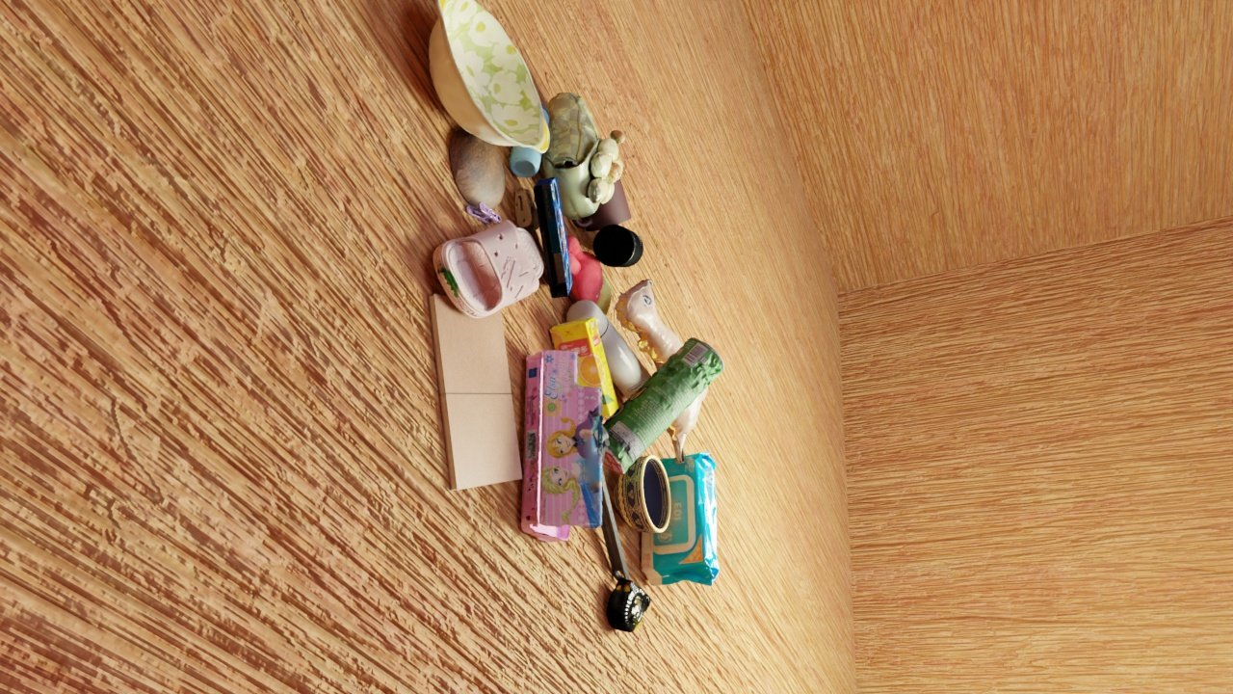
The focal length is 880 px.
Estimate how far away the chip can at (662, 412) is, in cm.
126.2
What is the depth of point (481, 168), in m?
1.068
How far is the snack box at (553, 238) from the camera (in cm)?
117.8
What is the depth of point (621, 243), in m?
1.345
